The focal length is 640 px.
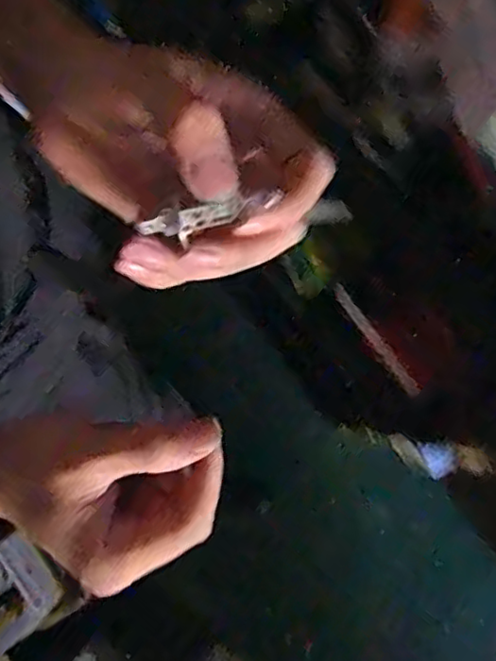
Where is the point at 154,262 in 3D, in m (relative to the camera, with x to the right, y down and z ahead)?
(-0.037, -0.028, 0.253)

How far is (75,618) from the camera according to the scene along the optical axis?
57.06 inches

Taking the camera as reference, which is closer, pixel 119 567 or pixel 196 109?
pixel 196 109

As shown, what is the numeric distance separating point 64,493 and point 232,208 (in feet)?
0.56

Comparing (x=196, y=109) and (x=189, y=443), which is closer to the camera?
(x=196, y=109)

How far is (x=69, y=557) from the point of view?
1.039ft

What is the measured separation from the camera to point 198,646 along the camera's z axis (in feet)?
4.89

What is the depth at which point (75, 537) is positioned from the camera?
318 millimetres

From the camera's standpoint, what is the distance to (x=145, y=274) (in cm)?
26.4

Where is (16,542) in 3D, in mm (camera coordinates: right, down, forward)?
(-412, 373, 1179)

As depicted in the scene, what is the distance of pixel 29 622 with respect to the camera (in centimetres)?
119.9

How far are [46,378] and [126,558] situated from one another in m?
0.31

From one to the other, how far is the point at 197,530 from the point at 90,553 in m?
0.05

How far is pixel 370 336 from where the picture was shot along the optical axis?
2.285 ft

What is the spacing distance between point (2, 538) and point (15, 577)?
80 mm

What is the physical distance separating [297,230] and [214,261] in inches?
1.59

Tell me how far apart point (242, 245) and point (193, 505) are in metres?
0.14

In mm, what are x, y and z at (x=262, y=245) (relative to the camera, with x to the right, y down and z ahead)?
(6, -35, 255)

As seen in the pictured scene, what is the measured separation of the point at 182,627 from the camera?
152.2cm

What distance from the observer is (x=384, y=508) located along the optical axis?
65.00 inches
